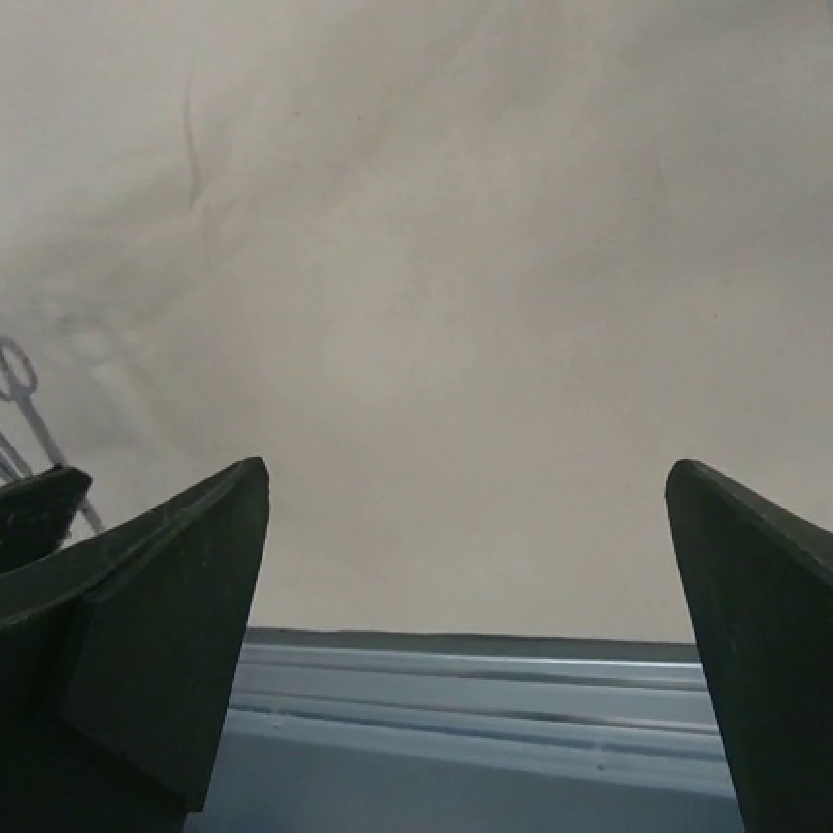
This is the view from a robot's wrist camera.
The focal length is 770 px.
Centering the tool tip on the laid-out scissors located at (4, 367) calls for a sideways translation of 0.262 meters left.
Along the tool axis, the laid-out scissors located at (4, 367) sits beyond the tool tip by 0.194 meters.
